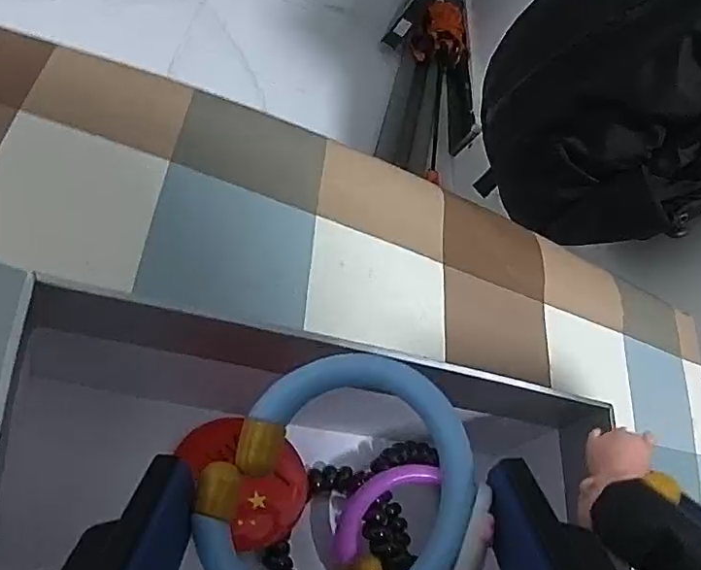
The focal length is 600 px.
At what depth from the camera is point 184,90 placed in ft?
0.781

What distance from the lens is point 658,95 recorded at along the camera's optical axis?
0.403m

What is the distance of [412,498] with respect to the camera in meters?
0.196

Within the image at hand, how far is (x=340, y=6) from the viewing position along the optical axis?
3.511 ft

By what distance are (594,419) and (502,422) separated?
0.107 feet

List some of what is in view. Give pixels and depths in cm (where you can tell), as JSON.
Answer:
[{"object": "checkered cloth", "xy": [242, 217], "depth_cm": 22.4}, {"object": "red flag badge", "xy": [276, 504], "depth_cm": 16.3}, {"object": "open grey box", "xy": [242, 317]}, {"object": "pig charm", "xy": [616, 455], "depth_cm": 14.3}, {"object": "light-blue ring bracelet", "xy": [441, 431]}, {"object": "black bag", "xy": [698, 52], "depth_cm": 36.4}]

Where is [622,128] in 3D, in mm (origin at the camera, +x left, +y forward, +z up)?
(-220, 439, 129)

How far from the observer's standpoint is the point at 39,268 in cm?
17.5

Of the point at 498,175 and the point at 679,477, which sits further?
the point at 498,175

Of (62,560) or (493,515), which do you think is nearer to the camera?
(493,515)

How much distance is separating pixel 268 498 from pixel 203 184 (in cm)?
12.1

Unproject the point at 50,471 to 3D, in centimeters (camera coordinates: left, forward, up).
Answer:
(8.5, 14.9, -5.2)

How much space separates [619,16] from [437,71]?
0.628m

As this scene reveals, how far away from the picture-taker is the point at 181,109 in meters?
0.233

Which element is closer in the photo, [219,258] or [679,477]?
[219,258]

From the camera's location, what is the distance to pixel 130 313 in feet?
0.417

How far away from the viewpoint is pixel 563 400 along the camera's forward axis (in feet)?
0.589

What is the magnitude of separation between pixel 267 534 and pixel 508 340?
0.151m
